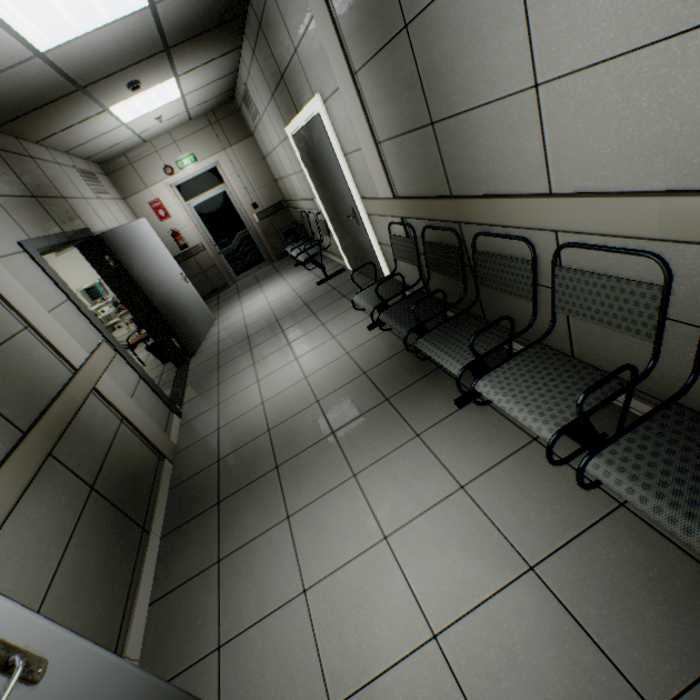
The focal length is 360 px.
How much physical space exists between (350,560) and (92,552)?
1499 millimetres

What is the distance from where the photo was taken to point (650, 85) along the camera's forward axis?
1129mm

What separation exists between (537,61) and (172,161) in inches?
319

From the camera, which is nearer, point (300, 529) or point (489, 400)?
point (489, 400)

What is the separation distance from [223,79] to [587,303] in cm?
669

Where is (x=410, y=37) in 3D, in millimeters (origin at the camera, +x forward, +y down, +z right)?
(1959, -1712, 332)

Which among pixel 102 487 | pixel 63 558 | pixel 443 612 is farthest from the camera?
pixel 102 487

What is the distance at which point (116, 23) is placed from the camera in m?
3.02

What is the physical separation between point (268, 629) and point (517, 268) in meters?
2.34

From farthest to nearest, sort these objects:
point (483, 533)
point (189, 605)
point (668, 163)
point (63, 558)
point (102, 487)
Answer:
point (102, 487) > point (189, 605) > point (63, 558) > point (483, 533) > point (668, 163)

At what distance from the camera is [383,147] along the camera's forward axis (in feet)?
9.38

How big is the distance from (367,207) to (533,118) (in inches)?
92.0

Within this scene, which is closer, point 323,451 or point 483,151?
point 483,151

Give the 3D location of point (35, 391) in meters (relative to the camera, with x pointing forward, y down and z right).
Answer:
(2.31, 0.27, -2.05)

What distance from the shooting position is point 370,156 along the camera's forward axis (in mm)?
3085

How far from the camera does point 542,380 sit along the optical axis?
1722mm

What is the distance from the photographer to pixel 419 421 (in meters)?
2.49

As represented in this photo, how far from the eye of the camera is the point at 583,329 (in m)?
1.94

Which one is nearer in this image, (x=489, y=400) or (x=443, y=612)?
(x=443, y=612)

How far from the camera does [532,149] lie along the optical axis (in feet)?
5.37

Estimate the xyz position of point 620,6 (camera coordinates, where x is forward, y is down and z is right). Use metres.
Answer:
(1.09, -1.05, 0.83)

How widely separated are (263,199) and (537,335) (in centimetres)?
765

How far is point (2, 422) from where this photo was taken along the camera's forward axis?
197 centimetres
